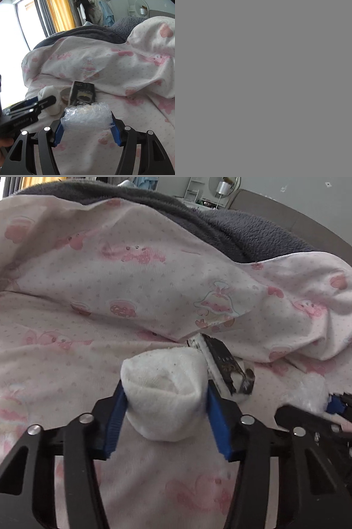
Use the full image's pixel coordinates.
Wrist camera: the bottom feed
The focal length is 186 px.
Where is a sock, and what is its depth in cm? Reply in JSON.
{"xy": [163, 393], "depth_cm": 10.3}
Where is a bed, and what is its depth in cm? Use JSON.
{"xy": [136, 474], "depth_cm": 9.4}
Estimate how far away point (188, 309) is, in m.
0.204
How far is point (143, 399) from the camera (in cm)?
10.3
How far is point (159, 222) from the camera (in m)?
0.227
